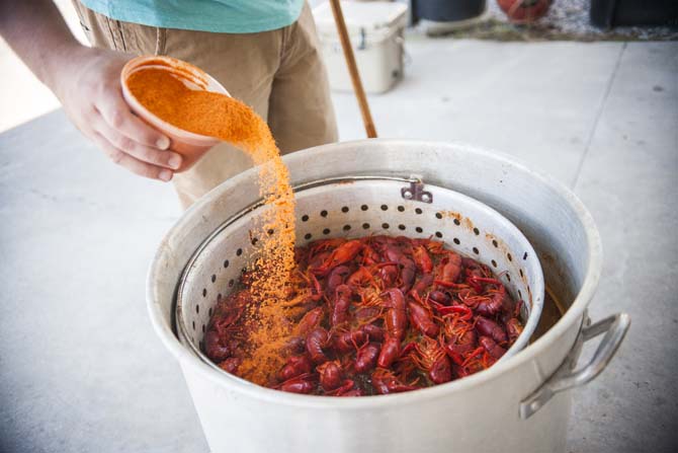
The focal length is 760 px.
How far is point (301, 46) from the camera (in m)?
0.972
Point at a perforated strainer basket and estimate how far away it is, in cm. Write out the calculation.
Pixel: (355, 222)
Opposite edges: (188, 261), (519, 231)
Apparent size = √((519 − 188)² + (261 − 231)²) = 332 px
True size ≈ 37.6 cm
Depth = focal length × true size / apparent size = 760 × 37.6 / 332 = 86.1 cm
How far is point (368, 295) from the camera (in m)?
0.891
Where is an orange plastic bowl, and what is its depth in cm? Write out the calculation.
Pixel: (174, 133)
Opposite edges: (150, 57), (199, 158)
Apparent size = √((199 − 150)² + (158 − 57)²) = 112 px
True size ≈ 10.8 cm
Depth = focal length × true size / apparent size = 760 × 10.8 / 112 = 73.3 cm
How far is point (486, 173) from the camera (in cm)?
82.8
